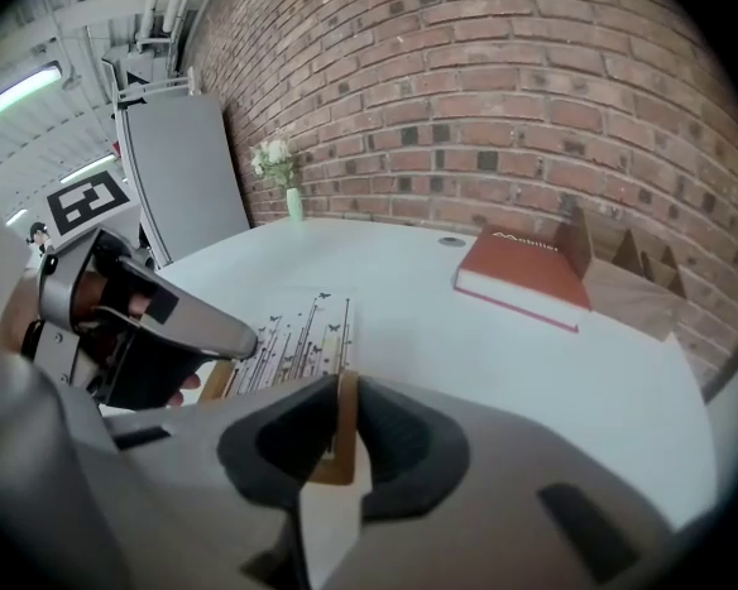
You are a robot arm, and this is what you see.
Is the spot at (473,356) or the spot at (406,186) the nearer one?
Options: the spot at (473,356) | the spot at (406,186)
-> the spot at (473,356)
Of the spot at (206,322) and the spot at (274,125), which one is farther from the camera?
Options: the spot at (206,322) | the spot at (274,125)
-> the spot at (274,125)
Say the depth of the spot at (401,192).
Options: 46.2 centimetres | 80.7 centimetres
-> 46.2 centimetres
